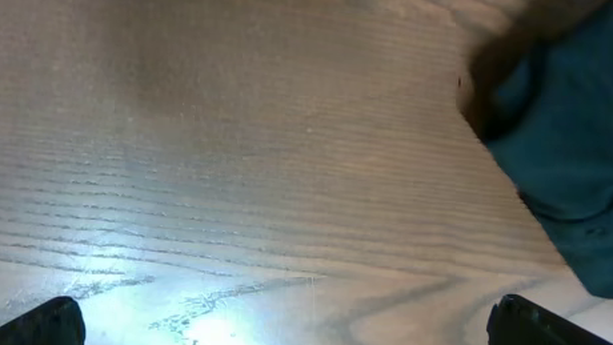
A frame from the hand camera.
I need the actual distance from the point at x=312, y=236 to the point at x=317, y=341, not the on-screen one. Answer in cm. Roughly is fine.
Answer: Around 8 centimeters.
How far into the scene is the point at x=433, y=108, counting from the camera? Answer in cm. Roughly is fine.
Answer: Around 31 centimeters.
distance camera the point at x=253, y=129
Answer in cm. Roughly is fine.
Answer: Around 27 centimeters.
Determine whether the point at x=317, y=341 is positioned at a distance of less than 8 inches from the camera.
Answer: No.
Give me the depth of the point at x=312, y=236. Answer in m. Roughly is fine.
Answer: Around 0.29 meters.
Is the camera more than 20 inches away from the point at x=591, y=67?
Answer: No.
